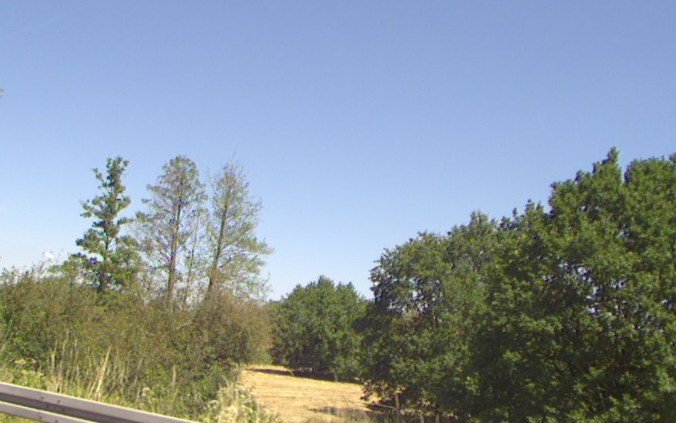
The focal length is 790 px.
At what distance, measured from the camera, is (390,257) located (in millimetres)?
59504

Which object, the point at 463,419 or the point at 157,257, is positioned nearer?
the point at 463,419

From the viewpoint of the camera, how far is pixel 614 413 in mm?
27636

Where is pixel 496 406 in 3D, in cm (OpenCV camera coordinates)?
(723, 865, 3706)

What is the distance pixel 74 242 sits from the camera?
165ft

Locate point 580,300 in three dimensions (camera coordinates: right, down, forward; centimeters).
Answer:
(863, 319, 3013)

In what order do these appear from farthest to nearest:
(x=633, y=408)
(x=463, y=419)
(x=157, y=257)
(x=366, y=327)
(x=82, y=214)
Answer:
(x=366, y=327) > (x=157, y=257) > (x=82, y=214) > (x=463, y=419) > (x=633, y=408)

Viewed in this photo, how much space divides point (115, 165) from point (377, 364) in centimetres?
2384

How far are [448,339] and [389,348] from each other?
7.39 m

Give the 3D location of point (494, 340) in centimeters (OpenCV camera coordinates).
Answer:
(655, 533, 3462)

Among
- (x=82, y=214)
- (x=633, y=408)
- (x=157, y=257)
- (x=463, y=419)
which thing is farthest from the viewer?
(x=157, y=257)

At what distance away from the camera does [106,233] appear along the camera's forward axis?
50874 mm

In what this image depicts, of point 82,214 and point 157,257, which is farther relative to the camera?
point 157,257

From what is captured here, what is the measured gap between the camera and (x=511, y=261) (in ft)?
111

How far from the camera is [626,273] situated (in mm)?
29351

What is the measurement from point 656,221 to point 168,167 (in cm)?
3798

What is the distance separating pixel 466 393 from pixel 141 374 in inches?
697

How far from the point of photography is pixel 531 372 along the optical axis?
102 ft

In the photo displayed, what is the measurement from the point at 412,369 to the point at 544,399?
2255 centimetres

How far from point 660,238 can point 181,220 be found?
37272mm

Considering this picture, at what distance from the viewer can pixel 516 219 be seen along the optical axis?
3598 cm

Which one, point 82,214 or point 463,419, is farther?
point 82,214

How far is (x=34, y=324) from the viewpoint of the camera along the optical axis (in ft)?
82.7
